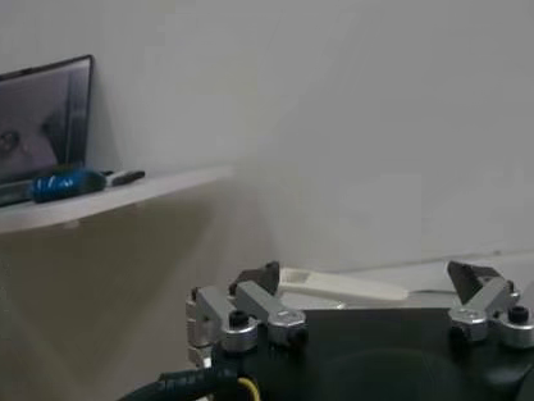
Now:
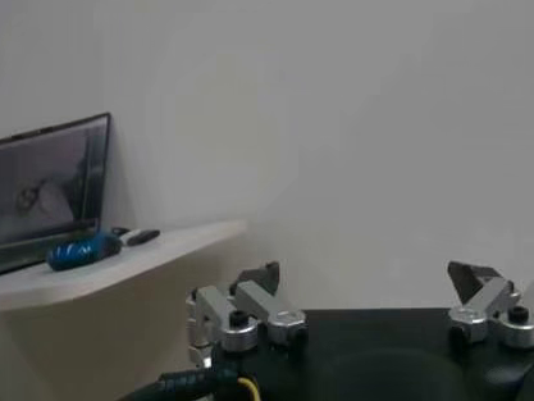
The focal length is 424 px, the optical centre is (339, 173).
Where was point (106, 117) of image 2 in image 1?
[89, 59]
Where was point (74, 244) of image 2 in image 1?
[56, 176]
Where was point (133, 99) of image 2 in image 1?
[116, 40]
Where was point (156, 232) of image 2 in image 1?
[141, 173]
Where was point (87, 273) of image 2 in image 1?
[69, 201]
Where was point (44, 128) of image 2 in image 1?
[23, 70]
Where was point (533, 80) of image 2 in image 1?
[528, 26]
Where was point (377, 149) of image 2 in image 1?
[367, 95]
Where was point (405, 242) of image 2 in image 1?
[393, 190]
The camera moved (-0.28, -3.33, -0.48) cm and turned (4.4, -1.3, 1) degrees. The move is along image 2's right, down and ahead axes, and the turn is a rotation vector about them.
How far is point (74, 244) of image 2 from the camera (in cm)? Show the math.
Match in image 1: (56, 176)
Lens distortion: small
Without the rotation = (56, 176) rotated by (-4.4, 1.3, -1) degrees = (69, 213)
Parallax in y = 213 - 244 = -31 px
Pixels from centre = 213 - 173 = 40 px
Depth = (focal length × move down - pixels from centre × move ahead) / parallax = (424 × (-3.33) - 40 × (-0.48)) / (-31) = (-1411.92 - (-19.2)) / (-31) = -1392.72 / (-31) = 44.9 cm
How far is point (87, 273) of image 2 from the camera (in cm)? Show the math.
Match in image 1: (69, 201)
Lens distortion: small
Without the rotation = (69, 201) rotated by (-4.4, 1.3, -1) degrees = (81, 238)
Parallax in y = 238 - 273 = -35 px
Pixels from centre = 238 - 173 = 65 px
Depth = (focal length × move down - pixels from centre × move ahead) / parallax = (424 × (-3.33) - 65 × (-0.48)) / (-35) = (-1411.92 - (-31.2)) / (-35) = -1380.72 / (-35) = 39.4 cm
